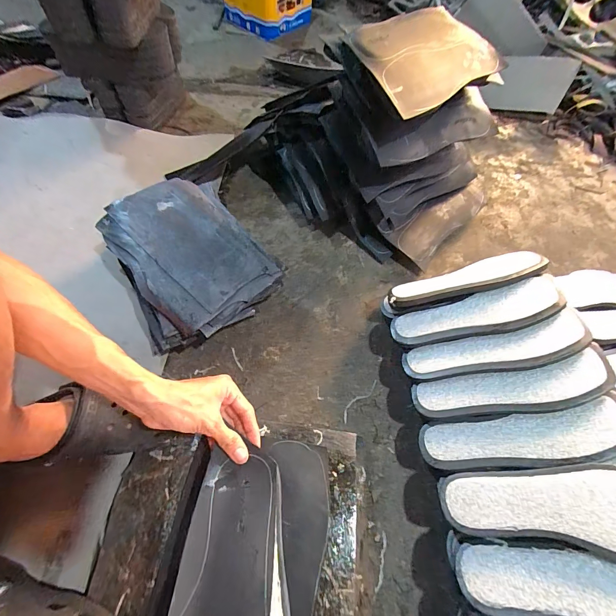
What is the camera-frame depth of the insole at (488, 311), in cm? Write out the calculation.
Edges: (396, 342), (562, 293)
Actual size across the line of sight: about 26.6 cm
Apparent size = sqrt((562 - 396)^2 + (342 - 293)^2) = 173 px
Focal length: about 320 px
Depth = focal length * actual size / apparent size = 320 * 26.6 / 173 = 49.2 cm
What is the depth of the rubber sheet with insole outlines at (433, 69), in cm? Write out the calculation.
Edges: (344, 37), (502, 82)
Actual size across the line of sight: about 27.0 cm
Apparent size = sqrt((502 - 344)^2 + (82 - 37)^2) = 164 px
Depth = focal length * actual size / apparent size = 320 * 27.0 / 164 = 52.7 cm
